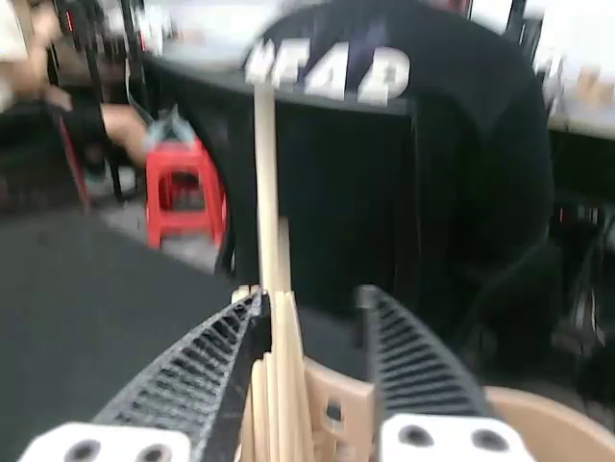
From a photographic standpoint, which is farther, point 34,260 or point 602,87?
point 602,87

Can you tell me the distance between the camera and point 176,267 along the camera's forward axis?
468 millimetres

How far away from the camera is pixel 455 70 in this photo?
1.350ft

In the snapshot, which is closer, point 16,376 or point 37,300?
point 16,376

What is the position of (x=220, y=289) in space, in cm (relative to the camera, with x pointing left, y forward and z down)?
(8.2, 44.0, 6.5)

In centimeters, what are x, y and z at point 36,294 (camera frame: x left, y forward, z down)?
(26.2, 43.3, 6.8)

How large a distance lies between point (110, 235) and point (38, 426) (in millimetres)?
242

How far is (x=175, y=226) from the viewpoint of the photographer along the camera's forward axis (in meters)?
1.595

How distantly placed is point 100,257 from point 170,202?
1222 mm

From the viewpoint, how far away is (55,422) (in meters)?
0.320

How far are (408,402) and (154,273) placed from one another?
41.5 centimetres

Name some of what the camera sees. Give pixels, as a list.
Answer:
- pale wooden chopstick (264,192)

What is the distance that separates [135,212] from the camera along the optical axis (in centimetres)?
177.4

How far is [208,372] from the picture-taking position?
92 millimetres

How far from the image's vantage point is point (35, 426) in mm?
316

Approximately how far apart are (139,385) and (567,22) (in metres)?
1.593

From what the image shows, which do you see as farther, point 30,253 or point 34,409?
point 30,253

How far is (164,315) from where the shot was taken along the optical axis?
1.346 feet
